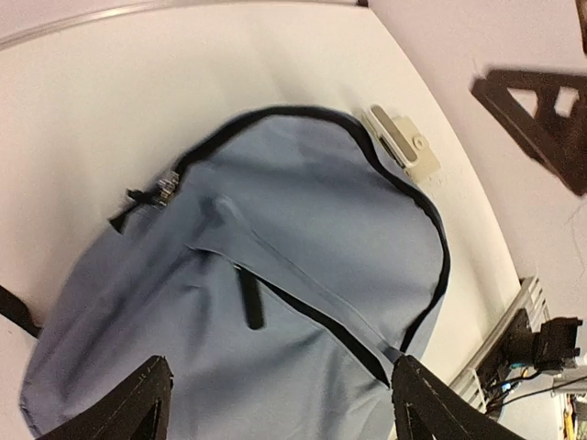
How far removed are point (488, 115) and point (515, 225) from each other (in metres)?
0.23

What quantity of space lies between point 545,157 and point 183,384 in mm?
237

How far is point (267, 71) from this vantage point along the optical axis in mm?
416

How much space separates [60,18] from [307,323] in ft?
1.75

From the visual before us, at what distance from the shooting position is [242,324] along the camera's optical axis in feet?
0.60

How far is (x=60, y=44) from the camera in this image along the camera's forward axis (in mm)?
308

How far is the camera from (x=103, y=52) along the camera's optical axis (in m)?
0.33

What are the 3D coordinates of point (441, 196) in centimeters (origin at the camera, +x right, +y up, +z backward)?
(26.0, 3.0, -47.8)

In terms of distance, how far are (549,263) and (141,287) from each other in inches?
27.56

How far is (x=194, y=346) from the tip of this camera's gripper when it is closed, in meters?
0.10

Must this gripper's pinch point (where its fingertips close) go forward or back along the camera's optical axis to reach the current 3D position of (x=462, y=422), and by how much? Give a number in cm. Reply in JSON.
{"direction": "back", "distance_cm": 4.0}

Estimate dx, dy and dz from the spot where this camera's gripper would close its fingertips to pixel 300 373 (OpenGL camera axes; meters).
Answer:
(0.010, -0.061, -0.108)

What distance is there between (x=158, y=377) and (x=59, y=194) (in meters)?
0.28

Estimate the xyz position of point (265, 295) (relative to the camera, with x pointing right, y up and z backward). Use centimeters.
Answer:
(-1.3, -5.1, -19.0)

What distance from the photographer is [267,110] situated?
258 mm

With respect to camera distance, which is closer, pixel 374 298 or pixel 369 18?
pixel 374 298

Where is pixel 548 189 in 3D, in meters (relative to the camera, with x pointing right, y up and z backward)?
(0.496, 0.047, -0.443)

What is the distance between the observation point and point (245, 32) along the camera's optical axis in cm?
42.6

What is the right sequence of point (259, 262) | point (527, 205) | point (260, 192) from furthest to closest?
point (527, 205) > point (260, 192) > point (259, 262)

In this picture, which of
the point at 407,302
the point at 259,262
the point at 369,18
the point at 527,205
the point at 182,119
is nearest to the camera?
the point at 259,262

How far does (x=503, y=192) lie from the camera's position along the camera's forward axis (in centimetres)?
52.7

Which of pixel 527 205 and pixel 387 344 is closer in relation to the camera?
pixel 387 344

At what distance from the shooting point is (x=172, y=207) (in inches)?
8.27

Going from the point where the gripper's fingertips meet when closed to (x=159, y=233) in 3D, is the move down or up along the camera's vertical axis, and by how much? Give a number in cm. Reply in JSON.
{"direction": "up", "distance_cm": 3.9}

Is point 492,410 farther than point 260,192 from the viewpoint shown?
Yes

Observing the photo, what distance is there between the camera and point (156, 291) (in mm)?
180

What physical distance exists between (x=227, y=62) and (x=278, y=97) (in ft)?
0.29
